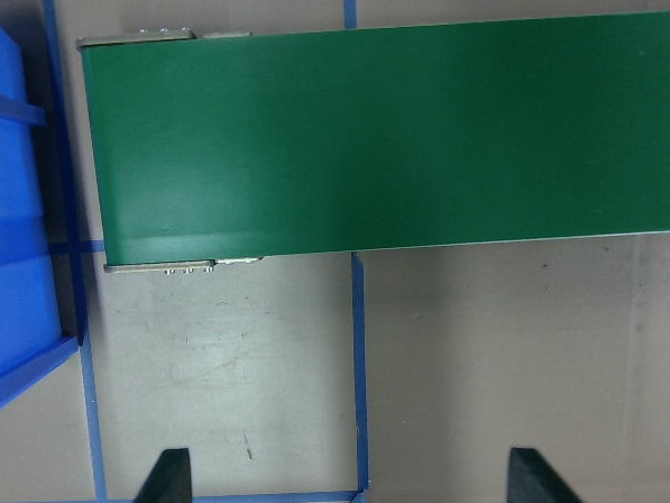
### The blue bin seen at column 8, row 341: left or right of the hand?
left

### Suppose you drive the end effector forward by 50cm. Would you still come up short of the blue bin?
no

